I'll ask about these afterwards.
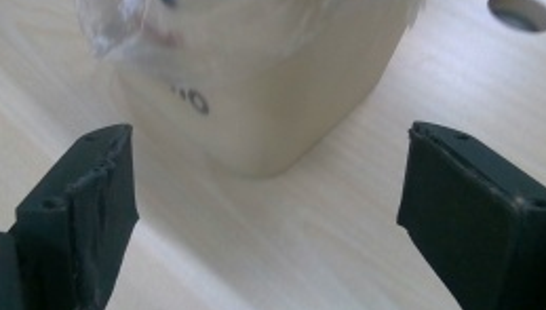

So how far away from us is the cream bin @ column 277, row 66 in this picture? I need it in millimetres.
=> 175 millimeters
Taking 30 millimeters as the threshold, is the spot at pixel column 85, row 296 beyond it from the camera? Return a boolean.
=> true
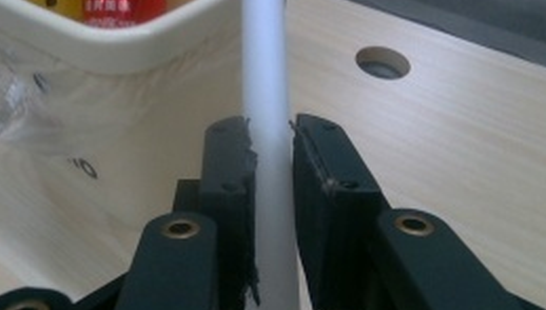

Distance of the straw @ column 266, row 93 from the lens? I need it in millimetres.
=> 106 millimeters
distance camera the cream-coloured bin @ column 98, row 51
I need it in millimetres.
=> 173 millimeters
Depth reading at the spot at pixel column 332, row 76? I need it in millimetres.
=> 406 millimeters
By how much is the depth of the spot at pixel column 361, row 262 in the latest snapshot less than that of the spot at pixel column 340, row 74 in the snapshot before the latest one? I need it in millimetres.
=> 143 millimeters
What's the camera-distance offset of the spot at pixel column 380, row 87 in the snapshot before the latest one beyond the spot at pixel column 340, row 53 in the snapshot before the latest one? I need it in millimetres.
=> 103 millimeters
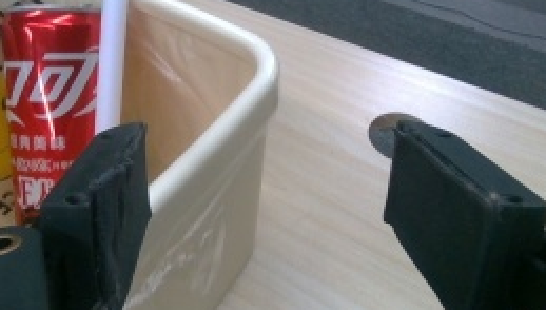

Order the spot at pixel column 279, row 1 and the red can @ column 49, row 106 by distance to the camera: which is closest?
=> the red can @ column 49, row 106
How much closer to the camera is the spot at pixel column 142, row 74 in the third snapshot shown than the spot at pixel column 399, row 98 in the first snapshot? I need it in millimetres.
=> 51 millimeters
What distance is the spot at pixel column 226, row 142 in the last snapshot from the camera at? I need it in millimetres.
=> 160 millimeters
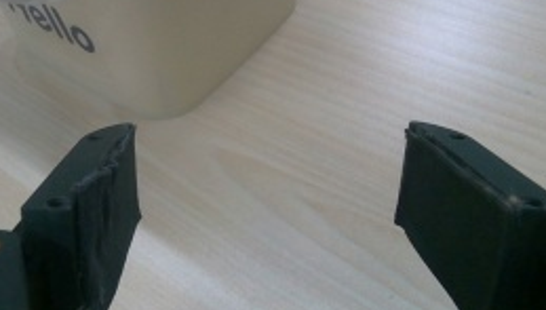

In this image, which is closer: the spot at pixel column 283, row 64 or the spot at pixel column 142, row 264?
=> the spot at pixel column 142, row 264
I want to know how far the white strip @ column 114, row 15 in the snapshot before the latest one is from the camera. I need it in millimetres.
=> 206 millimeters
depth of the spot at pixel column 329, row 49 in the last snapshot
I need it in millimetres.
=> 269 millimeters
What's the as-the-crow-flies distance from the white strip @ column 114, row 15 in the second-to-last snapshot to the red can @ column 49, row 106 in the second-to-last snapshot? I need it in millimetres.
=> 53 millimeters
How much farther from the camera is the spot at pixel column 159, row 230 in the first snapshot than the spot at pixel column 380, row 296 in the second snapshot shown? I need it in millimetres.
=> 159 millimeters
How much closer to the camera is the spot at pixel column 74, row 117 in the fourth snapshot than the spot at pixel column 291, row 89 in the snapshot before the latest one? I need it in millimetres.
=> 147 millimeters
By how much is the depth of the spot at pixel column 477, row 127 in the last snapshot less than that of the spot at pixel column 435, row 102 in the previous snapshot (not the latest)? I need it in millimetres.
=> 145 millimeters
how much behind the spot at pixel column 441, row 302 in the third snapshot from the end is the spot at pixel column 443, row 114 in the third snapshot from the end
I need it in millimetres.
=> 331 millimeters
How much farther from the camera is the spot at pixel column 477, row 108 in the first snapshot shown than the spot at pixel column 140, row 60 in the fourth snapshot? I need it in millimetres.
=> 105 millimeters
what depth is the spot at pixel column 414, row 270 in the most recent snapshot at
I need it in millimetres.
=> 193 millimeters
